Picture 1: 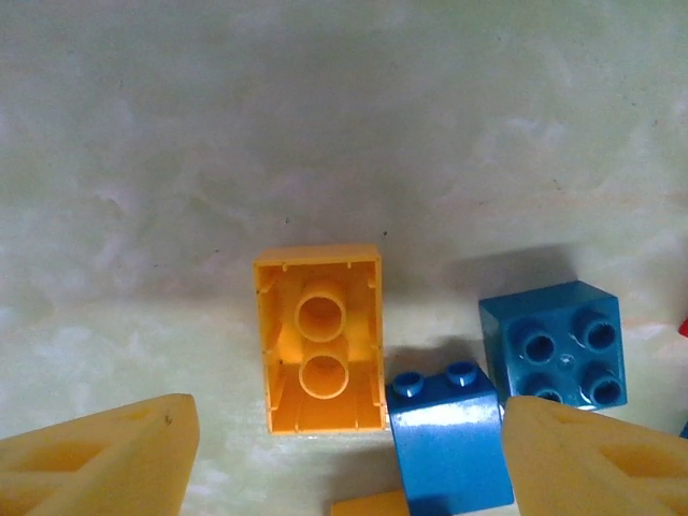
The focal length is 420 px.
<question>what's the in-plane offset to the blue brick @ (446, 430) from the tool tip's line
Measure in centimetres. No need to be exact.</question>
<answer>3 cm right, then 3 cm down</answer>
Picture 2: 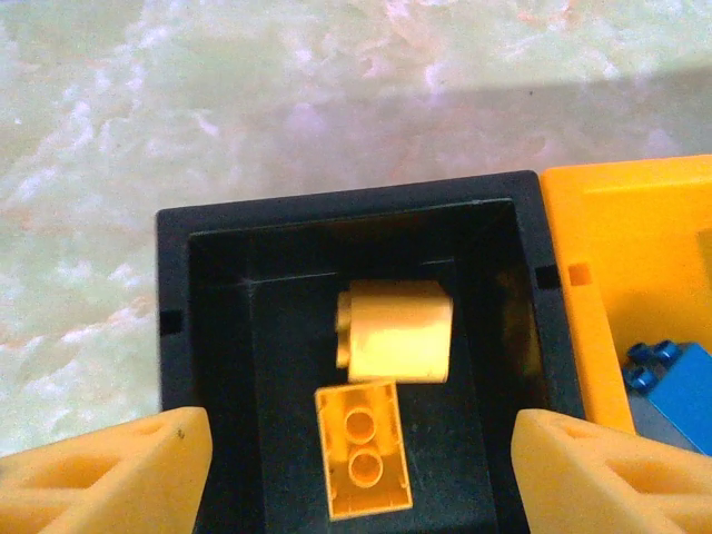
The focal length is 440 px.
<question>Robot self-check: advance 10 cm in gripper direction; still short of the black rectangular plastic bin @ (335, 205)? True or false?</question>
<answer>false</answer>
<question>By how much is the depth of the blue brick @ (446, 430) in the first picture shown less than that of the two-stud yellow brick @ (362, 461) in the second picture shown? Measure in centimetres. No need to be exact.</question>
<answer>5 cm</answer>
